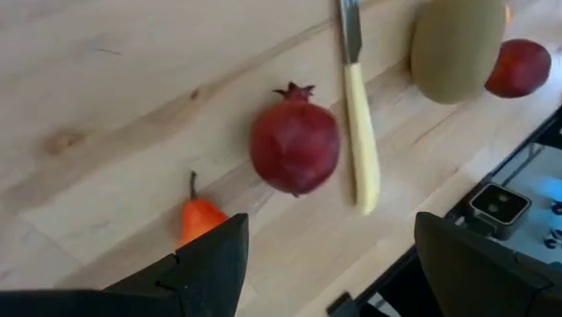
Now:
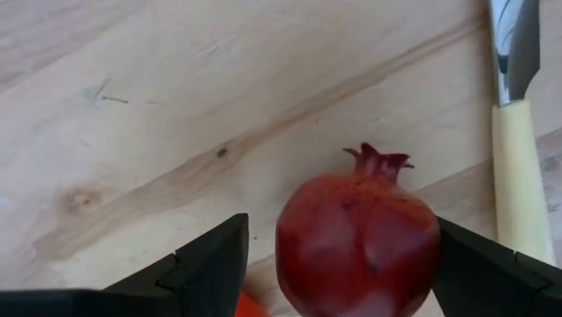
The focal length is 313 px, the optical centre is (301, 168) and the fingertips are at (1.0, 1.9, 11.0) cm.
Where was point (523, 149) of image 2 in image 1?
[360, 89]
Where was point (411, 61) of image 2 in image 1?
[303, 39]
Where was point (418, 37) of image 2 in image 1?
[306, 25]
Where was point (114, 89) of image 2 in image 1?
[109, 42]
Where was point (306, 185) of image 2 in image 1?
[268, 109]
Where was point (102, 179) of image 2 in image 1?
[88, 121]
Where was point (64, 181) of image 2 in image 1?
[51, 124]
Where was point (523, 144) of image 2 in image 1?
[359, 86]
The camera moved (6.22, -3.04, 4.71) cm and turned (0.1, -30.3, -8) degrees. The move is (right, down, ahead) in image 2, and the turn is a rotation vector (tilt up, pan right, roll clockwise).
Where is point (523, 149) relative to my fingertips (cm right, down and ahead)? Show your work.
Match in image 1: (360, 89)
Lens distortion: small
Without the rotation = (360, 89) rotated by (-0.1, 30.3, 8) degrees = (588, 91)
Shift in x = 588 - 523 = 65 px
Pixels from centre = 588 - 301 = 287 px
Depth = (focal length × move right - pixels from centre × move ahead) / shift = (313 × 6.22 - 287 × 4.71) / 65 = (1946.86 - 1351.77) / 65 = 595.09 / 65 = 9.2 cm
Right of the camera ≈ 6.7 cm
Down from the camera ≈ -0.6 cm
Offset = (right, down, depth) - fingertips = (6.7, -0.6, 9.2) - (1.0, 1.9, 11.0) = (5.7, -2.5, -1.8) cm
If I closed now, would that point be between the fingertips? no
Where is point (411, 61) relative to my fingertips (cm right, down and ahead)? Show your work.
Match in image 1: (303, 39)
Lens distortion: small
Without the rotation = (303, 39) rotated by (-0.1, 30.3, 8) degrees = (509, 31)
Shift in x = 509 - 411 = 98 px
Pixels from centre = 509 - 301 = 208 px
Depth = (focal length × move right - pixels from centre × move ahead) / shift = (313 × 6.22 - 208 × 4.71) / 98 = (1946.86 - 979.68) / 98 = 967.18 / 98 = 9.9 cm
Right of the camera = (x - centre x) × depth / focal length = (411 - 301) × 9.9 / 313 = 3.5 cm
Down from the camera = (y - centre y) × depth / focal length = (61 - 168) × 9.9 / 313 = -3.4 cm
Offset = (right, down, depth) - fingertips = (3.5, -3.4, 9.9) - (1.0, 1.9, 11.0) = (2.5, -5.3, -1.1) cm
If I closed now, would that point be between the fingertips? no
